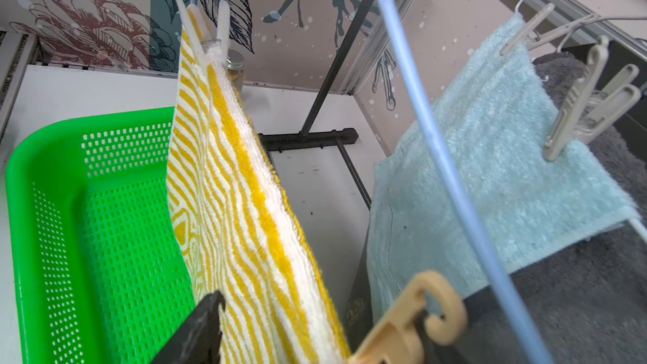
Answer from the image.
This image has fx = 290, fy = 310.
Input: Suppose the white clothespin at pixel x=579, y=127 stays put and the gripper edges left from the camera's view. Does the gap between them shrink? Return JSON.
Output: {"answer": "no"}
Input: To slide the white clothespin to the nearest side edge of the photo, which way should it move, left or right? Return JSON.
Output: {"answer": "right"}
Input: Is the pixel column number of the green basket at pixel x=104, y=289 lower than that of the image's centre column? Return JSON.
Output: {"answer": "yes"}
